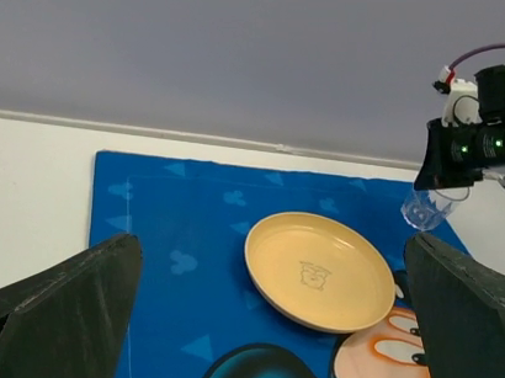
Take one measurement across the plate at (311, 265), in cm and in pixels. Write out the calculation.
Actual size ~ 19.6 cm
Edges: (251, 230), (386, 314)
Size in the image = sqrt((386 - 251)**2 + (314 - 230)**2) = 159 px
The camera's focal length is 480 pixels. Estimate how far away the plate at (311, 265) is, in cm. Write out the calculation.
Distance from the camera = focal length * actual size / size in the image = 480 * 19.6 / 159 = 59.2 cm
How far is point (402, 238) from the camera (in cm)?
74.8
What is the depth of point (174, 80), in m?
0.722
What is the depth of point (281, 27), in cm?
70.9
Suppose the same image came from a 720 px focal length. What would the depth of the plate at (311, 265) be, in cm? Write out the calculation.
Distance from the camera = focal length * actual size / size in the image = 720 * 19.6 / 159 = 88.8 cm
